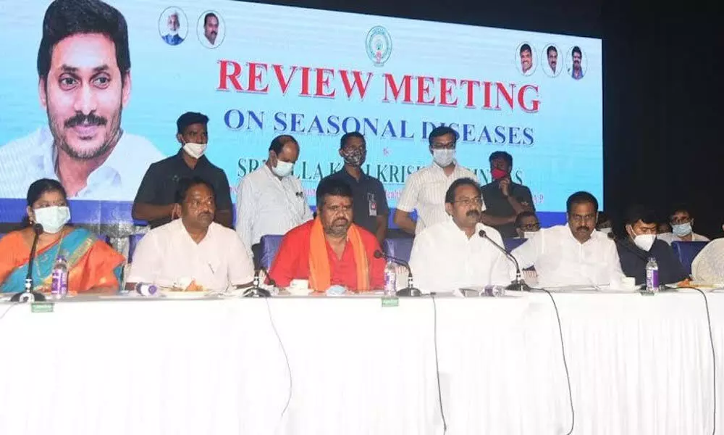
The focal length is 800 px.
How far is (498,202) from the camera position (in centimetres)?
584

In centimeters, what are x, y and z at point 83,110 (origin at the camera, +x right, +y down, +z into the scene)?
(-191, -73, 547)

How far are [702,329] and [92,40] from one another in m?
4.33

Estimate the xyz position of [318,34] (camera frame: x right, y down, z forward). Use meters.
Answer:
(-0.32, -1.37, 5.96)

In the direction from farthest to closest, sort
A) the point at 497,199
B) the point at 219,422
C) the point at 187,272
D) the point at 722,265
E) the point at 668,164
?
the point at 668,164 → the point at 497,199 → the point at 722,265 → the point at 187,272 → the point at 219,422

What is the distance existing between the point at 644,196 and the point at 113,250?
5.14 metres

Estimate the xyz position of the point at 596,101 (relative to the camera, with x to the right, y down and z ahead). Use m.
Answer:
(1.97, -0.97, 6.68)

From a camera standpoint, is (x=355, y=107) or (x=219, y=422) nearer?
(x=219, y=422)

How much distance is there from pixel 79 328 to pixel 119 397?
0.24m

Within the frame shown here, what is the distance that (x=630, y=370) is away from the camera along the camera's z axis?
9.77ft

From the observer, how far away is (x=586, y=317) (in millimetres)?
2949

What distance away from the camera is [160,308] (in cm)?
251

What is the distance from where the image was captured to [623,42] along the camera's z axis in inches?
275

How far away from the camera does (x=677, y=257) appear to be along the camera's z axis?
449 cm

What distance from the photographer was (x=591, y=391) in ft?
9.55

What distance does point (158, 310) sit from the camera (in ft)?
8.21

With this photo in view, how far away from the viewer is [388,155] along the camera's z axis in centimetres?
604

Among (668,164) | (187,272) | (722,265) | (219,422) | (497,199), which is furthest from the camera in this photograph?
(668,164)

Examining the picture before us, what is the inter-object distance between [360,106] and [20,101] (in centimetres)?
237

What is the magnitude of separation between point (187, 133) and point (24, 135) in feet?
4.32

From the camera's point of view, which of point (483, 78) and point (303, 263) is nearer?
point (303, 263)

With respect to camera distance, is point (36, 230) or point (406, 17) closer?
point (36, 230)

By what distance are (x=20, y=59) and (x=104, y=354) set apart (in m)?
3.59
